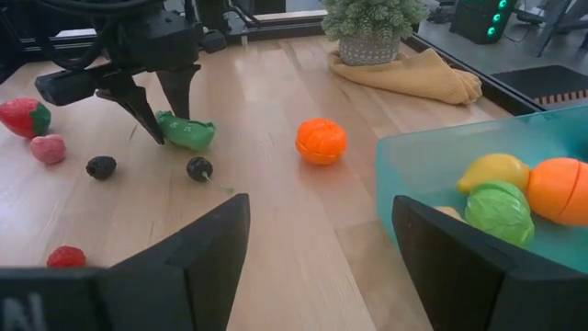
Query: Of the two sideways gaps around the blackberry at pixel [102, 165], is the gap to the left border the larger one?
Result: no
Query: Would the blackberry at pixel [102, 165] be in the half of this photo touching the neighbouring image if the neighbour went on the left?
Result: yes
Query: Suppose the teal tupperware at pixel [404, 156] gets nudged to the left in the picture; would it end up more centred?
Result: yes
